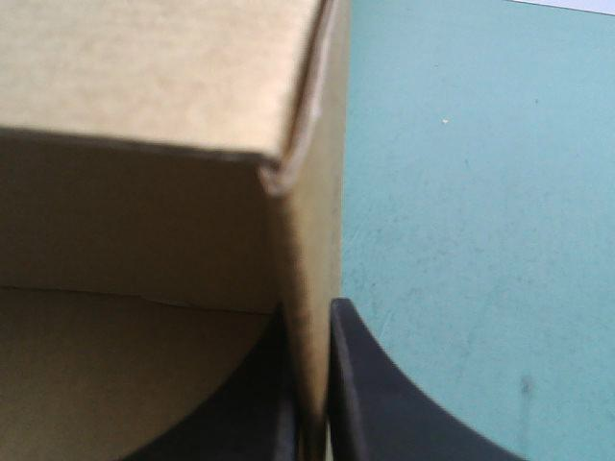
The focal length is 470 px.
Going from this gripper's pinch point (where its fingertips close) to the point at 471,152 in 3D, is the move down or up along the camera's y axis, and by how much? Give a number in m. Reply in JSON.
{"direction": "up", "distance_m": 0.071}

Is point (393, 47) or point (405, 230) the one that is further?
point (393, 47)

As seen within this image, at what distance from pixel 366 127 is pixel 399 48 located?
10.3 cm

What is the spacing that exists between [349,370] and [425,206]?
231 millimetres

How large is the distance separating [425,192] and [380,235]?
1.87 inches

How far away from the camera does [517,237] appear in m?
0.291

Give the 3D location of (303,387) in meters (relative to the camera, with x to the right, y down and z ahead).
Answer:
(-0.001, 0.032, 0.085)

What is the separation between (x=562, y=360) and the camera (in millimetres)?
246

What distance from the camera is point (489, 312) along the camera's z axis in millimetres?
261

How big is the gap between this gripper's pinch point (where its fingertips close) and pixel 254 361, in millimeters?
36

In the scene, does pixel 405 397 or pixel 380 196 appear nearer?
pixel 405 397

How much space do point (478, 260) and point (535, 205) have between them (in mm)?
63

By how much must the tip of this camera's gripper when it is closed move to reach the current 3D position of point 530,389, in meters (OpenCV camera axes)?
(0.110, 0.058, 0.114)

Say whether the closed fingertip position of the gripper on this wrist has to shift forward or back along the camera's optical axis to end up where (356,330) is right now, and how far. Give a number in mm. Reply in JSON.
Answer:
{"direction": "back", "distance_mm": 22}

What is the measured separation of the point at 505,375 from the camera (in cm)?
24.1

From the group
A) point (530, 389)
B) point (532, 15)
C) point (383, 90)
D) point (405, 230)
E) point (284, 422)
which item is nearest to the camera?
point (284, 422)

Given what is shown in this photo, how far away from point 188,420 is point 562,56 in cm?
44.0

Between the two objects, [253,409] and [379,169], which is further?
[379,169]

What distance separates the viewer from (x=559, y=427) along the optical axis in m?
0.226

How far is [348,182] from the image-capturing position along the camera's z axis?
1.029 feet

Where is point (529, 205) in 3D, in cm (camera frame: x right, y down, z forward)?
(14.4, -0.2, 30.7)

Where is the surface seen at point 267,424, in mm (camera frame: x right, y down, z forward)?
(-5, 31, 68)

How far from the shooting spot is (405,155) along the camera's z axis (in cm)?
33.0

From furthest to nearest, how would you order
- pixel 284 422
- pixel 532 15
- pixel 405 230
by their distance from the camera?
pixel 532 15
pixel 405 230
pixel 284 422

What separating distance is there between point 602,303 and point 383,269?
121 millimetres

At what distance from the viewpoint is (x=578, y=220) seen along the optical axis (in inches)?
11.83

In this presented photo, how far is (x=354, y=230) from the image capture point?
291 millimetres
